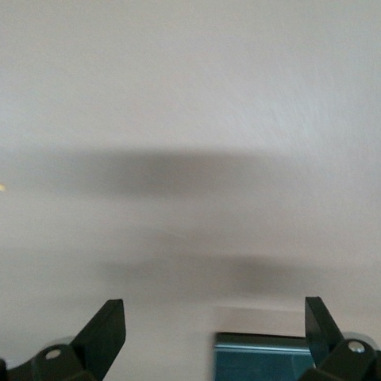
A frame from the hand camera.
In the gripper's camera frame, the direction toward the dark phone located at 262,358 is down.
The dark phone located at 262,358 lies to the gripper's right.
